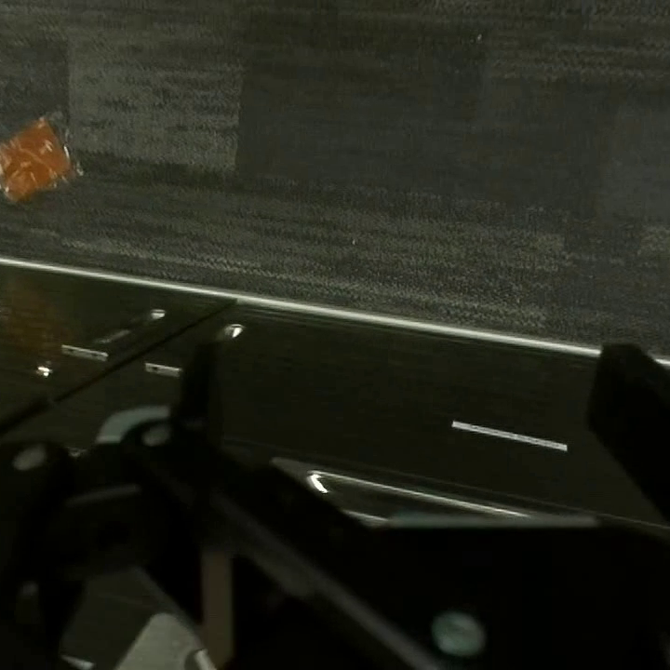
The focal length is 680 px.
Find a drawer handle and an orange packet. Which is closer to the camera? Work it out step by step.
Drawer handle: at (411, 499), depth ≈ 47.0 cm
Orange packet: at (30, 159), depth ≈ 124.8 cm
Comparison: 47.0 < 124.8
Closer: drawer handle
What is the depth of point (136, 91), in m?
1.168
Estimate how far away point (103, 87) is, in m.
1.180
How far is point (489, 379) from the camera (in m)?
0.750
